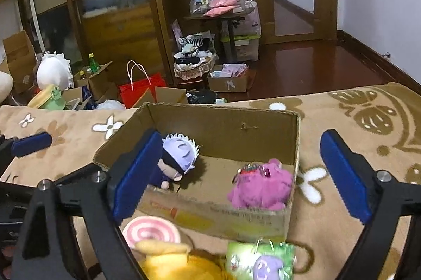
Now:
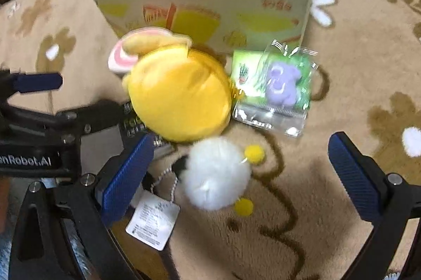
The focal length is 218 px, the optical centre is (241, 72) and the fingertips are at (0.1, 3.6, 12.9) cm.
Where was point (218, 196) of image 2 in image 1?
out of view
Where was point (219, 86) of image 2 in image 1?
[213, 279]
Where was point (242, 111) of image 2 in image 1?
out of view
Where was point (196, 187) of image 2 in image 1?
out of view
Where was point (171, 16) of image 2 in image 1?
[174, 212]
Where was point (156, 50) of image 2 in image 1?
[162, 254]
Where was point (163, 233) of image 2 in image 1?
out of view
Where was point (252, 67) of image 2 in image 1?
[243, 257]
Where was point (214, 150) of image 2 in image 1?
out of view
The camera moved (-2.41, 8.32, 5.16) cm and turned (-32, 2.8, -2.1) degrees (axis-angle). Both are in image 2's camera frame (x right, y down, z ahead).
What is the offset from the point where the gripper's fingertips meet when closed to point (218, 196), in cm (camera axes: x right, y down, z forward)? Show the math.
In image 1: out of view, so can't triangulate
Depth by eye ≈ 14.3 cm
Right of the camera ≈ -1.7 cm
Down from the camera ≈ 9.4 cm
From the fingertips = (right, down, depth) - fingertips = (-1.7, 9.4, 14.3) - (0.1, 3.6, 12.9) = (-1.8, 5.8, 1.4) cm
Between the fingers? no
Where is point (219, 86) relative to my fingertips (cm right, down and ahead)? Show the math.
In image 1: (213, 279)
Lens distortion: too large to triangulate
Depth by eye ≈ 16.6 cm
Right of the camera = (x - centre x) · depth / focal length = (219 - 241) · 16.6 / 218 = -1.7 cm
Down from the camera = (y - centre y) · depth / focal length = (86 - 72) · 16.6 / 218 = 1.1 cm
From the fingertips = (right, down, depth) - fingertips = (-1.7, 1.1, 16.6) - (0.1, 3.6, 12.9) = (-1.8, -2.5, 3.7) cm
Between the fingers? no
